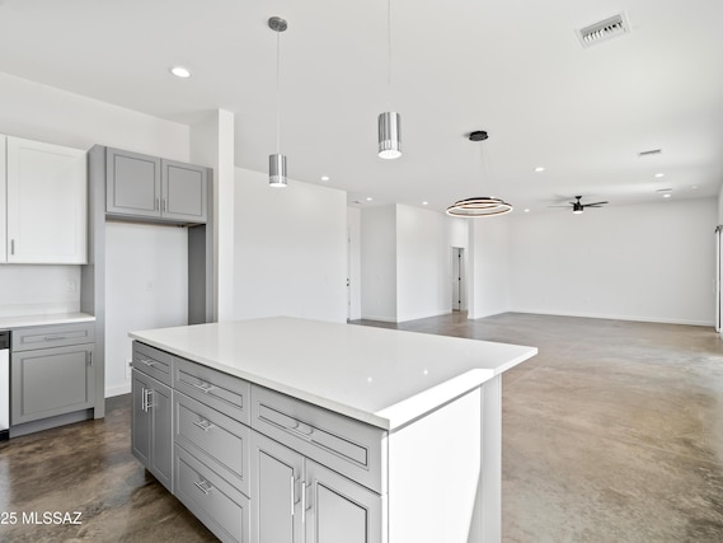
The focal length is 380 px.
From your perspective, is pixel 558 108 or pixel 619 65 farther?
pixel 558 108

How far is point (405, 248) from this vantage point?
927cm

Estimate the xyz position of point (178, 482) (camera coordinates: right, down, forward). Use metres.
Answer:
(-0.98, 1.13, 2.09)

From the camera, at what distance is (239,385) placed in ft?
5.48

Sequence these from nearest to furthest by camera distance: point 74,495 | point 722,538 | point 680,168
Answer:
point 722,538 < point 74,495 < point 680,168

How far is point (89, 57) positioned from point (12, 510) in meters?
3.05

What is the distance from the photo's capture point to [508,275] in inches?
451

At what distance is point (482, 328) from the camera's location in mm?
8206

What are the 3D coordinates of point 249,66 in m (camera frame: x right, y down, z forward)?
(-0.88, -1.62, 3.07)

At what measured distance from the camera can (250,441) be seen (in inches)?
63.6

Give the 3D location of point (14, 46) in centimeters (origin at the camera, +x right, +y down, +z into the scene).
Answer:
(-251, -163, 289)

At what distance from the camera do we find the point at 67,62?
3080 millimetres

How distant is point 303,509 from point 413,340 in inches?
43.0

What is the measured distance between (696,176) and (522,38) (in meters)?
5.95

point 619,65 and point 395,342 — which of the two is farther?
point 619,65

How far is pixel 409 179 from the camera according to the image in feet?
21.9

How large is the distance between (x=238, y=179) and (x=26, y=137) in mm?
2631

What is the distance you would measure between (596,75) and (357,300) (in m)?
7.22

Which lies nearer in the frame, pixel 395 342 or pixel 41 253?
pixel 395 342

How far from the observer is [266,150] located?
5.14 meters

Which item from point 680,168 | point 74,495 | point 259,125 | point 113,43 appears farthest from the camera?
point 680,168

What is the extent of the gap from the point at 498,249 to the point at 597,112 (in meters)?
7.40

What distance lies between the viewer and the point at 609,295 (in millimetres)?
9699
